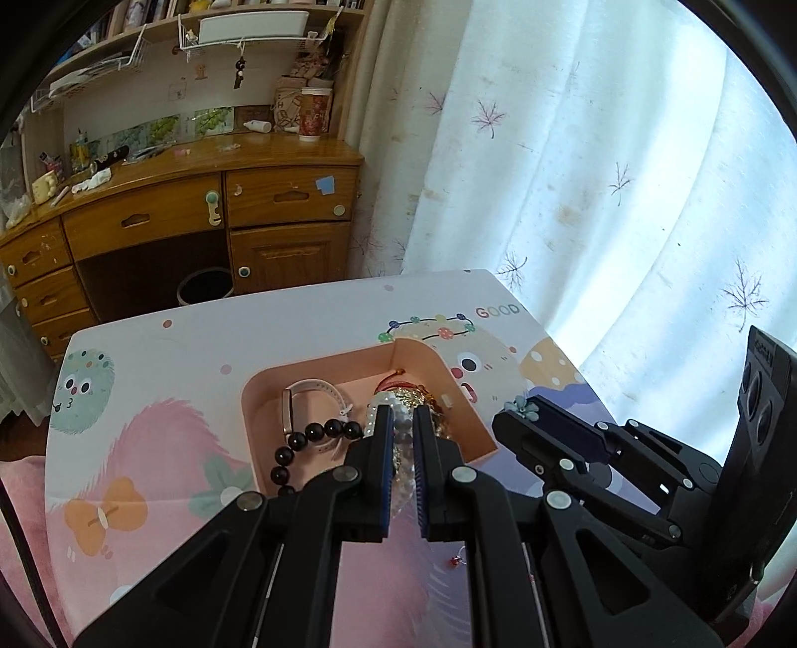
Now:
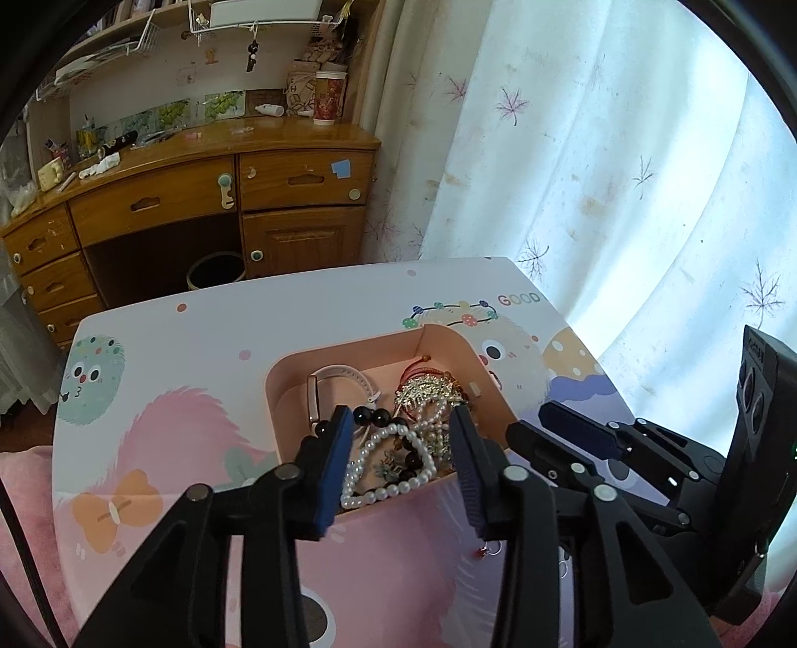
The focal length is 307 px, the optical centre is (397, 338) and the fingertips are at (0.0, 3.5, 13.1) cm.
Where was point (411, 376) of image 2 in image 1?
[385, 389]
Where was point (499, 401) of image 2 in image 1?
[470, 412]
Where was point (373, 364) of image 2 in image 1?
[347, 378]
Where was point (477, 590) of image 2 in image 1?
[451, 598]
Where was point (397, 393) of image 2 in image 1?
[369, 406]
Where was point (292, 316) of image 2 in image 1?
[271, 332]
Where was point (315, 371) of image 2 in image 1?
[290, 385]
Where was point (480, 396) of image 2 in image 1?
[452, 407]
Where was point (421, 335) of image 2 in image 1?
[393, 349]
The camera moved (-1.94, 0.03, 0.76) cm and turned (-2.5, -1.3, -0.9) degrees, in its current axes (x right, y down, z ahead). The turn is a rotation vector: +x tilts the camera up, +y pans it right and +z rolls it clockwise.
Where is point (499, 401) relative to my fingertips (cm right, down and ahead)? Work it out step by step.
In image 1: (470, 412)
Lens distortion: too large to triangulate
Depth by eye ≈ 23.8 cm
Right of the camera ≈ 8.4 cm
Down from the camera ≈ 5.1 cm
Offset = (right, down, depth) - fingertips = (8.4, 5.1, 23.8) - (0.0, 3.5, 13.1) = (8.4, 1.6, 10.7) cm
Would the fingertips close on that exact spot? no
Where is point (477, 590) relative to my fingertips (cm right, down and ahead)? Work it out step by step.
In image 1: (451, 598)
Lens distortion: too large to triangulate
Depth by eye ≈ 16.9 cm
Right of the camera ≈ 6.2 cm
Down from the camera ≈ 19.3 cm
Offset = (right, down, depth) - fingertips = (6.2, 19.3, 16.9) - (0.0, 3.5, 13.1) = (6.2, 15.8, 3.8) cm
Would the fingertips close on that exact spot? no
